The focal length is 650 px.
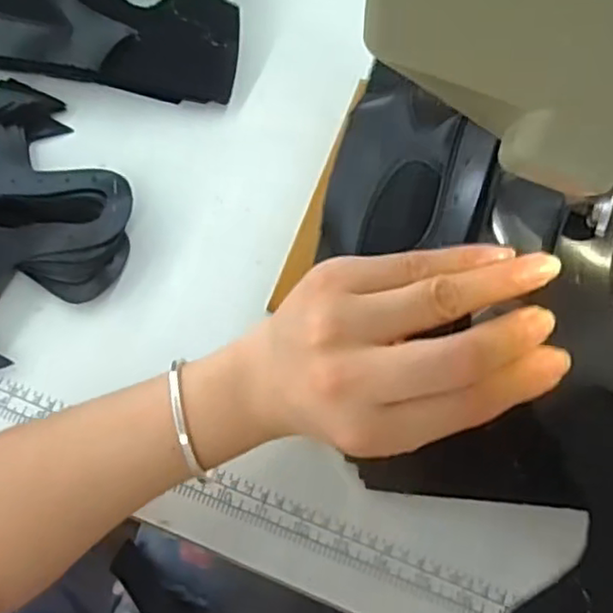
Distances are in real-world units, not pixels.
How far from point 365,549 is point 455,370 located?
21.6 centimetres

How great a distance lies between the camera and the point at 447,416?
0.240 meters

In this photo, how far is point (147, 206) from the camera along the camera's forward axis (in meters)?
0.477

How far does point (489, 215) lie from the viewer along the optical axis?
27.2 centimetres

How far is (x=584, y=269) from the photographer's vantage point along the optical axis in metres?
0.259

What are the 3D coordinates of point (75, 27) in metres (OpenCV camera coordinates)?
(-0.175, -0.213, 0.476)

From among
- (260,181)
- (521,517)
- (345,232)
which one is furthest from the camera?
(260,181)

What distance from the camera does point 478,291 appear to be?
25.1cm

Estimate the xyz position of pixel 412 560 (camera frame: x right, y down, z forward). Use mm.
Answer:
(64, 152, 407)

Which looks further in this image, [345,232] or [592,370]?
[345,232]

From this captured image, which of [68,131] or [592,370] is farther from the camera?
[68,131]

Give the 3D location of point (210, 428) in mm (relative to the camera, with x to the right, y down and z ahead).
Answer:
(-45, 56, 309)

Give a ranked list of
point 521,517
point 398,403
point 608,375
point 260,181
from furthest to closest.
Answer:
point 260,181
point 521,517
point 608,375
point 398,403

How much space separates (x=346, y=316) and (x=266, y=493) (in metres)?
0.209

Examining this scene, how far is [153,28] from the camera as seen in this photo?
0.493 metres

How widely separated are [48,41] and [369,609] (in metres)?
0.452

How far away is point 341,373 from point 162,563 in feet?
1.502

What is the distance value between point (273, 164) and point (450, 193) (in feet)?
0.778

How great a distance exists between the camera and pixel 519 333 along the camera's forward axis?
252 mm

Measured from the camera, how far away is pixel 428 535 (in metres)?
0.409

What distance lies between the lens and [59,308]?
45.0 centimetres

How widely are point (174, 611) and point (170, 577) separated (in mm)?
45
